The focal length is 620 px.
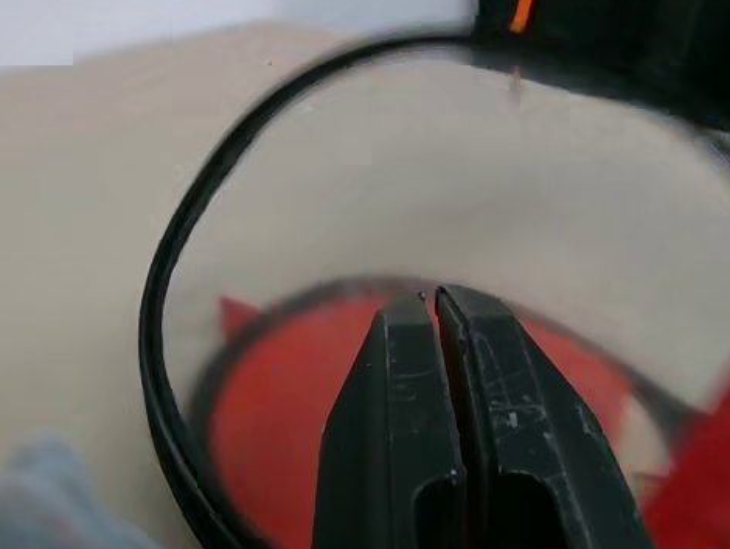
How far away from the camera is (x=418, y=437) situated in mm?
64

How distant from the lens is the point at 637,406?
23.3 cm

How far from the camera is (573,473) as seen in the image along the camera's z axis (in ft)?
0.20

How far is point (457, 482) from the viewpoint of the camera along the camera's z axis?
0.200ft

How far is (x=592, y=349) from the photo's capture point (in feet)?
0.86

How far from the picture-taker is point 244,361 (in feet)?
0.74

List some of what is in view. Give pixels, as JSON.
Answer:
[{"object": "table tennis paddle", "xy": [294, 412]}]

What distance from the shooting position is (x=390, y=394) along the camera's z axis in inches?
2.69

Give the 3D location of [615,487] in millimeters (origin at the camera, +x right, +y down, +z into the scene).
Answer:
(25, 21, 62)

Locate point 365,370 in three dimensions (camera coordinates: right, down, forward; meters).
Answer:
(0.000, 0.012, 0.076)

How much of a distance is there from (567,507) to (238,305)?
0.711ft

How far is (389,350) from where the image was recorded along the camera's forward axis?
0.08 meters
